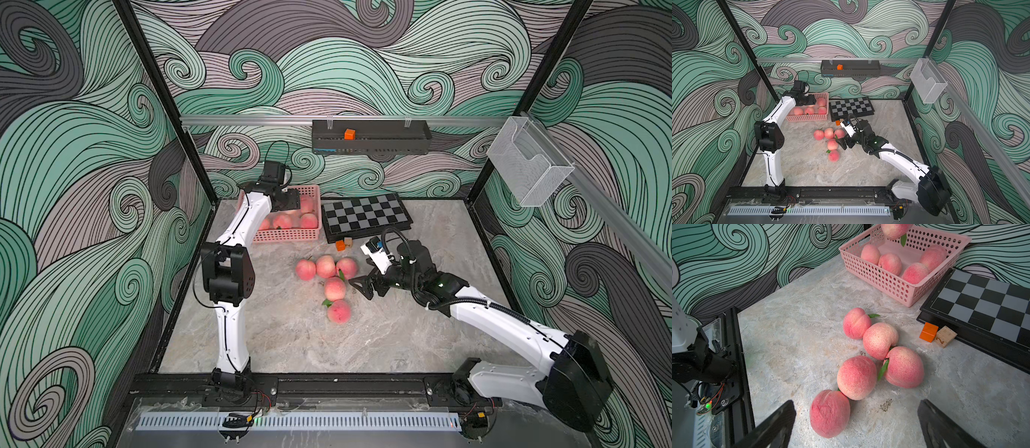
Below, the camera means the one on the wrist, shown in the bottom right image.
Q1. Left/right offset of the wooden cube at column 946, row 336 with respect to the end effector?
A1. right by 20.0 centimetres

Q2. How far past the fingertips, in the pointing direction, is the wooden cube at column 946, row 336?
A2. approximately 18.6 centimetres

